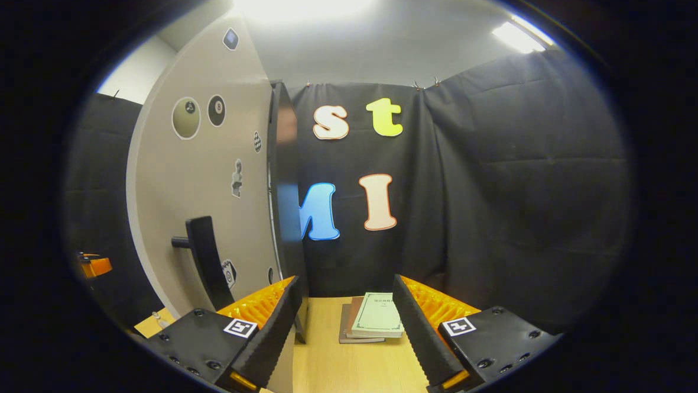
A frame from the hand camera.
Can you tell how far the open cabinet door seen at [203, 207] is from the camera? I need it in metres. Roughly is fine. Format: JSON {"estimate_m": 0.15}
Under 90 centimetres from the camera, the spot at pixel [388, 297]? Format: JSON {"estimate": true}
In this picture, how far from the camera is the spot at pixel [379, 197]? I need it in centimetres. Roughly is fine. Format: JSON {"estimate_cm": 91}
